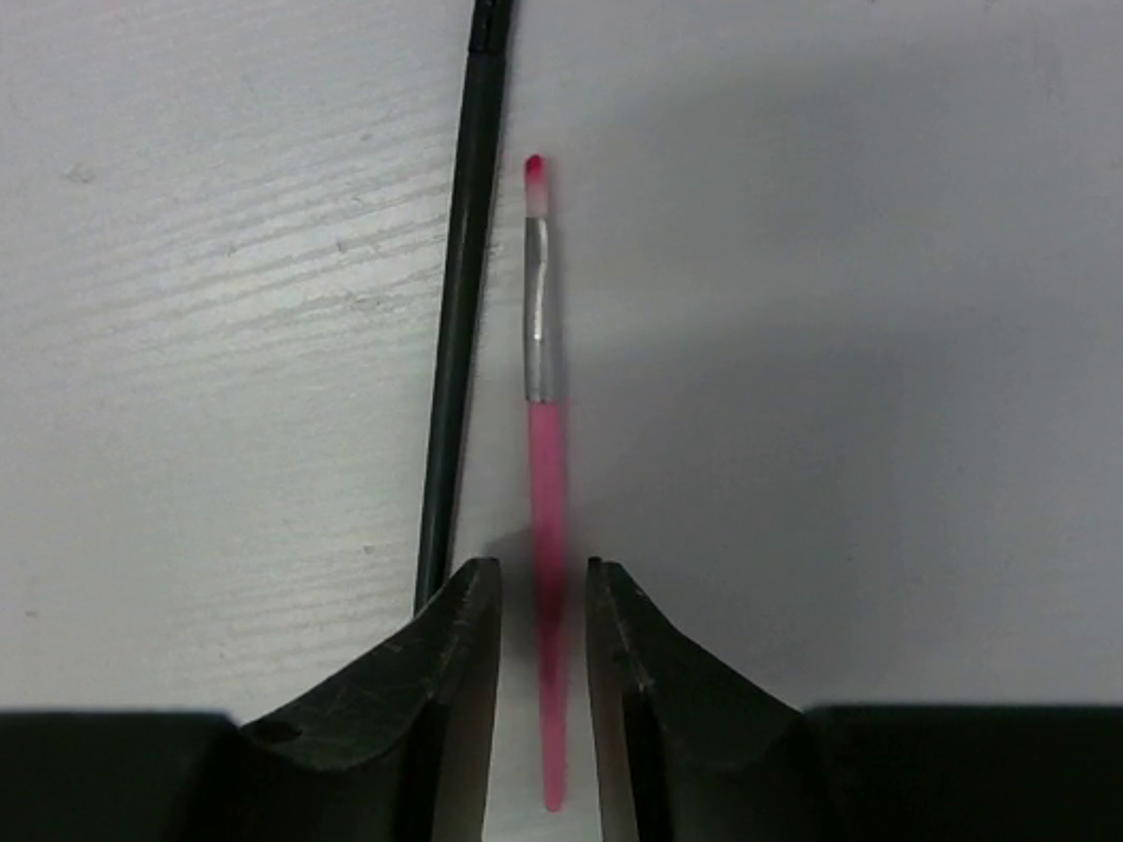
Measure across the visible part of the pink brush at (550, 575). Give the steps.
Real size ≈ 11.8 cm
Edges: (533, 156), (560, 806)
Apparent size = √((560 − 533)² + (806 − 156)²) = 651 px
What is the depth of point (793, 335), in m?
0.136
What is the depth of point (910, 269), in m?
0.133
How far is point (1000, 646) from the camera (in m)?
0.149
